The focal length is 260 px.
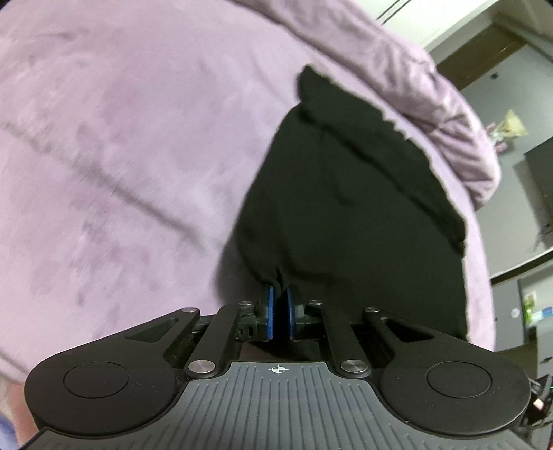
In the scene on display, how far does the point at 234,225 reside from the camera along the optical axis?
0.209 m

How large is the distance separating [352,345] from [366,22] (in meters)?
0.893

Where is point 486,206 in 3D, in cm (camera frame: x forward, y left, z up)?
(168.9, -180.4, 19.3)

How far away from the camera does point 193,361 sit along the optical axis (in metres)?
0.062

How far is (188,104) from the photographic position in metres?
0.231

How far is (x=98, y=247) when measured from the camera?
0.470 feet

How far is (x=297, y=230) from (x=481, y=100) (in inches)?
123.03

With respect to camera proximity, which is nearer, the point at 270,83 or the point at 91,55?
the point at 91,55

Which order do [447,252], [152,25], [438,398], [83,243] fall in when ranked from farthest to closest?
[447,252]
[152,25]
[83,243]
[438,398]

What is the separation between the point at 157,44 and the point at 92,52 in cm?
9.0

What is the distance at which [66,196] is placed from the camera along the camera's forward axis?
13.8cm

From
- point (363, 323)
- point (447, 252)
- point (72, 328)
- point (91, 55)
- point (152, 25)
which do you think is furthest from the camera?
point (447, 252)

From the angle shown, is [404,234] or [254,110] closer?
[254,110]

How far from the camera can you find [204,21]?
321mm

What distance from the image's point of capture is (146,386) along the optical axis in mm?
49

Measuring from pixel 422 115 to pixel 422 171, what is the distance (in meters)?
0.284

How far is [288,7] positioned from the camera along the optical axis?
1.454 feet

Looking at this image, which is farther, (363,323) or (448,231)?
(448,231)

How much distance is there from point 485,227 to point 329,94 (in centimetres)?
204.8

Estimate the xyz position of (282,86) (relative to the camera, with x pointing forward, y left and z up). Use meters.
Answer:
(0.342, -0.007, 0.210)

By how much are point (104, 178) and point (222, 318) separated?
0.487 feet

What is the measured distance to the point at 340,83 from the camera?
472 millimetres

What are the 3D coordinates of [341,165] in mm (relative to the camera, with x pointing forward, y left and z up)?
(314, -80, 79)
